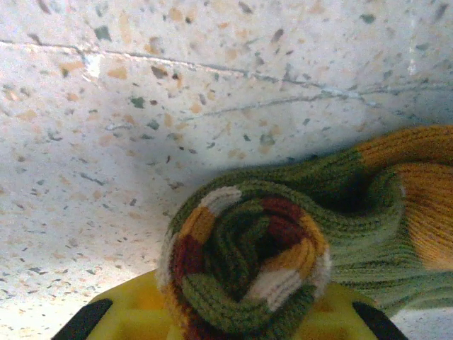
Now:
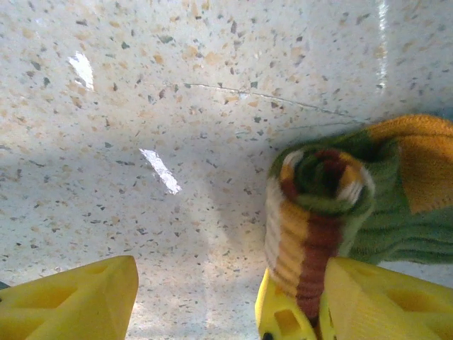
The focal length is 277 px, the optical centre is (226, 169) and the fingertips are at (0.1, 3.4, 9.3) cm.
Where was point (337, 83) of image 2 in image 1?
[276, 17]
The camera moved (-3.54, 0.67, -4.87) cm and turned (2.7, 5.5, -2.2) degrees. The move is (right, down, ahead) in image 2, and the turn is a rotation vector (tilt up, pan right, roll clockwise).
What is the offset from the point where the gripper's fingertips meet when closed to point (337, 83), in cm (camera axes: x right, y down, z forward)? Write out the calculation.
Same point in image 1: (276, 17)
Lens distortion: small
Corrected for the turn = (276, 17) rotated by (-2.7, -5.5, 2.2) degrees = (253, 37)
Disparity in x = 253 - 337 = -84 px
Pixels from centre = 253 - 226 = 27 px
Depth = (focal length * move right - pixels from centre * move ahead) / disparity = (277 * (-3.54) - 27 * (-4.87)) / (-84) = (-980.58 - (-131.49)) / (-84) = -849.09 / (-84) = 10.1 cm
Right of the camera = (x - centre x) * depth / focal length = (337 - 226) * 10.1 / 277 = 4.0 cm
Down from the camera = (y - centre y) * depth / focal length = (83 - 169) * 10.1 / 277 = -3.1 cm
From the fingertips = (right, down, depth) - fingertips = (4.0, -3.1, 10.1) - (0.1, 3.4, 9.3) = (3.9, -6.5, 0.8) cm
Between the fingers? no
